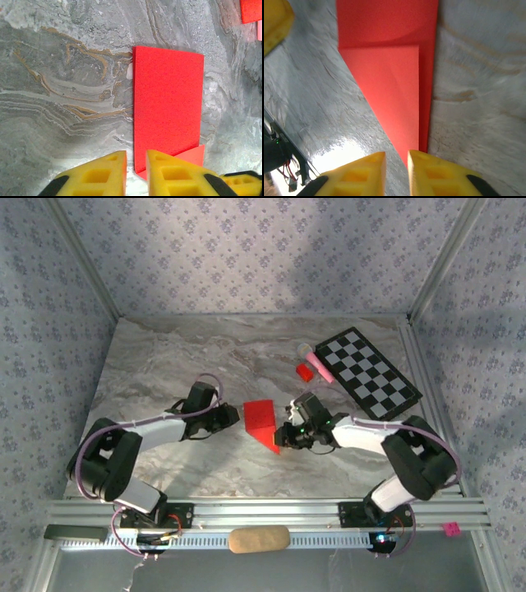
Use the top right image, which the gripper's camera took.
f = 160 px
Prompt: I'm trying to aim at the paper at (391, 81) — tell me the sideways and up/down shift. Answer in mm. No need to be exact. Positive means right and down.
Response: -4, -35

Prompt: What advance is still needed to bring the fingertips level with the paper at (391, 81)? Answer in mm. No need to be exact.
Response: 36

